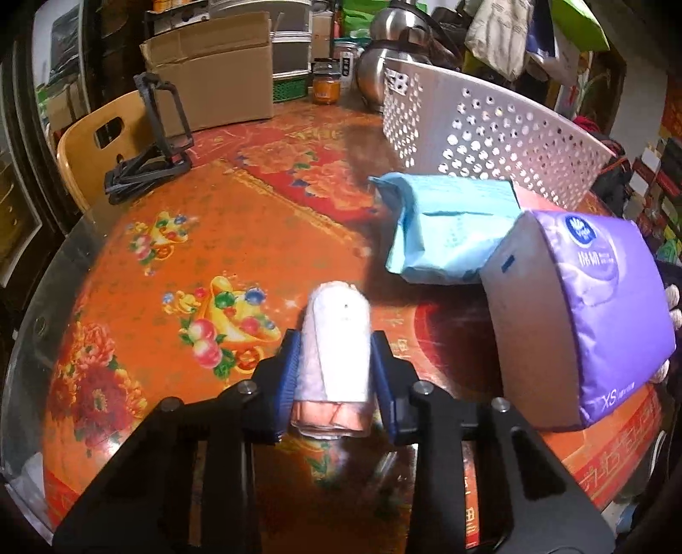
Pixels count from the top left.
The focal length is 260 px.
Measured from the camera, the orange floral tablecloth near <140, 264> is 6.7 inches away.
The distance from the camera to the cardboard box near <217, 73> is 11.9 inches.
Looking through the camera, the spot at <218, 255> is about 7.1 inches away.
The spot at <481, 148> has a depth from the camera of 7.5 inches.
Of the spot at <196, 417> and the spot at <241, 367>, nearest the camera position is the spot at <196, 417>.
